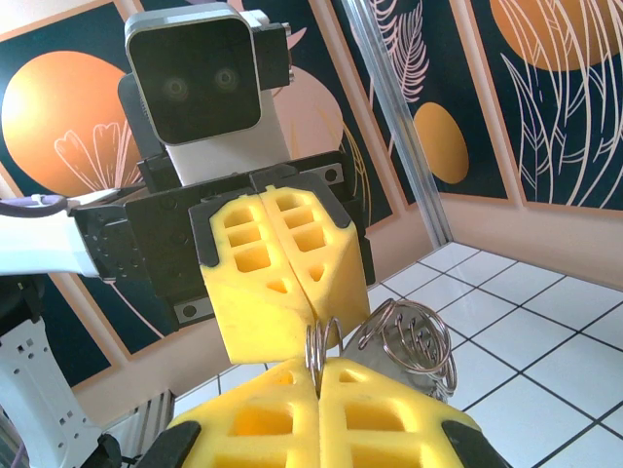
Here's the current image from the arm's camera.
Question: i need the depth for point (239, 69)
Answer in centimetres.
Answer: approximately 14.0 centimetres

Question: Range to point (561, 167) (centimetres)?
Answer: approximately 56.0 centimetres

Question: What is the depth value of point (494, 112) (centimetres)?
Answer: approximately 62.5 centimetres

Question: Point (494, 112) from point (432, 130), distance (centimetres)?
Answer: approximately 18.3 centimetres

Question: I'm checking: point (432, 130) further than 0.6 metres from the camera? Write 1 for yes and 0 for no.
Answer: 1

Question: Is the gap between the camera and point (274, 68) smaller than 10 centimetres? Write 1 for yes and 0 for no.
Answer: 0

